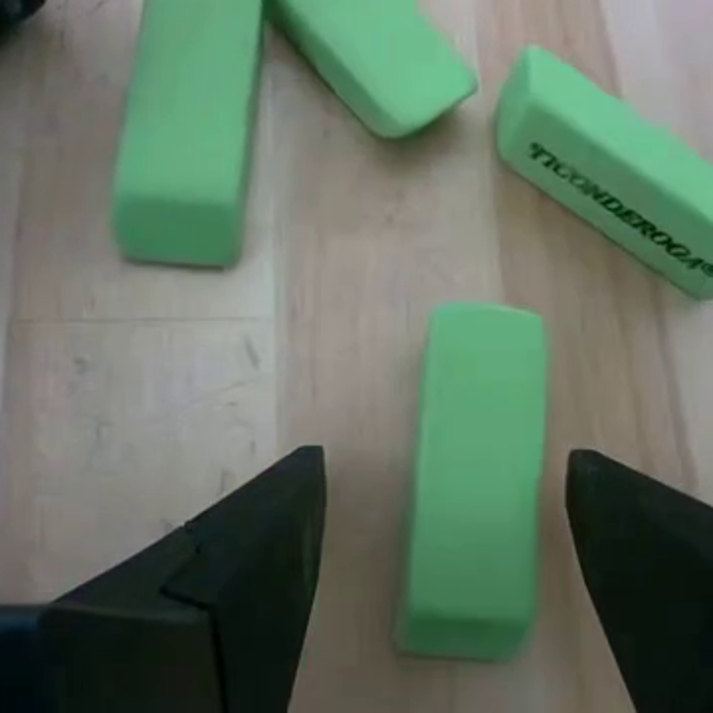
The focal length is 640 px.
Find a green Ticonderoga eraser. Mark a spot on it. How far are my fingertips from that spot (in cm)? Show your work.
Where the fingertips would meet: pixel (447, 474), depth: about 11.0 cm
Green Ticonderoga eraser: pixel (612, 167), depth: about 11.4 cm
Ahead = object depth - fingertip depth = 11.4 - 11.0 = 0.4 cm
Right of the fingertips: about 3.0 cm
Down from the fingertips: about -5.4 cm
Straight-line distance = sqrt(ahead^2 + right^2 + down^2) = sqrt(0.4^2 + 3.0^2 + (-5.4)^2) = 6.2 cm
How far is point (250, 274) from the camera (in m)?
0.119
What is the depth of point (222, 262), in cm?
11.6
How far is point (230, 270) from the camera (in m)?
0.119
